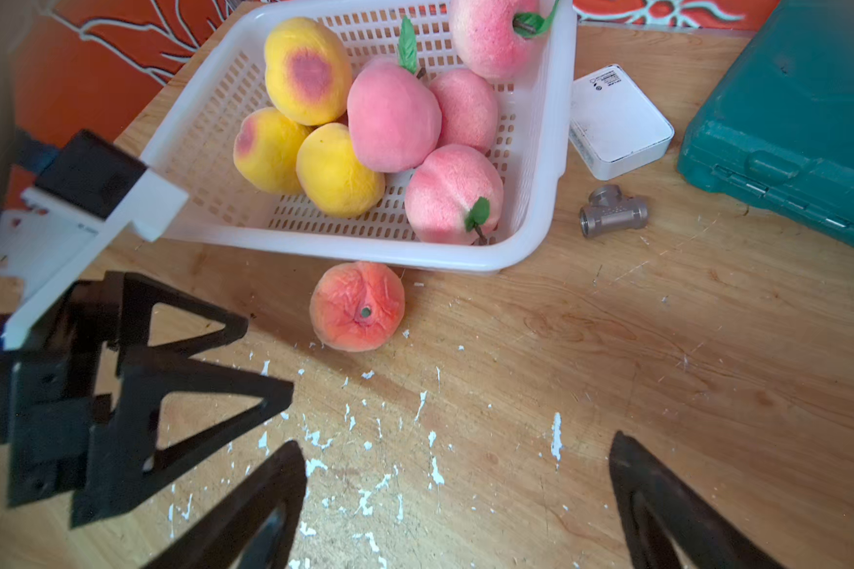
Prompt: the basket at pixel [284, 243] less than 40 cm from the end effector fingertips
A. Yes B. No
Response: A

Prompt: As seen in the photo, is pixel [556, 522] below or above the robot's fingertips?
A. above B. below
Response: B

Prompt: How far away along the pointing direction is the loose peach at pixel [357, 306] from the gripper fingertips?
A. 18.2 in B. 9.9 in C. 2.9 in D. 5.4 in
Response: D

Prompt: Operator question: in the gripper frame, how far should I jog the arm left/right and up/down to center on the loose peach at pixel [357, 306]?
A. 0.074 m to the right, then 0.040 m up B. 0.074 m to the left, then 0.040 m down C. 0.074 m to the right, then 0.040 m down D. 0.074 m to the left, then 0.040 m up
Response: B

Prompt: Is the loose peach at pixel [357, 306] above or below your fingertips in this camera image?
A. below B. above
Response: B

